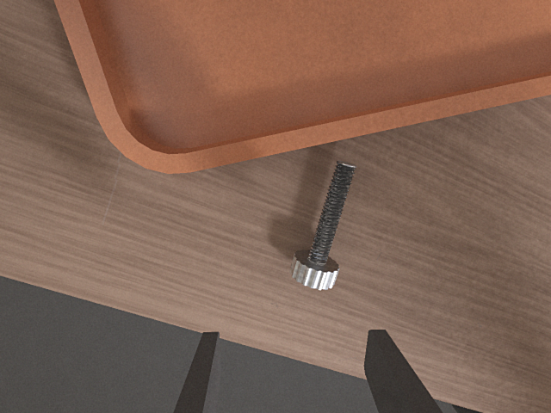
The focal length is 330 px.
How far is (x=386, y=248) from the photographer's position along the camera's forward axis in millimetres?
145

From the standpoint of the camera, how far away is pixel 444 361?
170 millimetres

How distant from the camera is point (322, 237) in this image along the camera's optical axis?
0.127m

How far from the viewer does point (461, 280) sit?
0.509ft

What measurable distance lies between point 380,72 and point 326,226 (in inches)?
2.36

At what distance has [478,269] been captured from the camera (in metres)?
0.154

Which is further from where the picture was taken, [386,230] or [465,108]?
[386,230]

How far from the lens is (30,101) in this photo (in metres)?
0.113

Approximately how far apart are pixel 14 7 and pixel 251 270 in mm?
123

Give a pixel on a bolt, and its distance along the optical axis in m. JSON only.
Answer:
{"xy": [316, 261], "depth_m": 0.129}

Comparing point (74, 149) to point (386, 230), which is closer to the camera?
point (74, 149)

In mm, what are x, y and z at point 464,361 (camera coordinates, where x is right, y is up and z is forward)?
(100, -82, 171)

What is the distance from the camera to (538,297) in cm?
16.3

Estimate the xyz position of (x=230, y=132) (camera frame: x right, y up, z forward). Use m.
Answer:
(-0.017, 0.027, 0.120)

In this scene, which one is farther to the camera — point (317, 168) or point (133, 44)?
point (317, 168)

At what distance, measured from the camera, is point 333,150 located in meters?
0.129

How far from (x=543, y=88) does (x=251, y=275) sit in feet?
0.425

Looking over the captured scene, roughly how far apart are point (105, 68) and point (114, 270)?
7.9cm
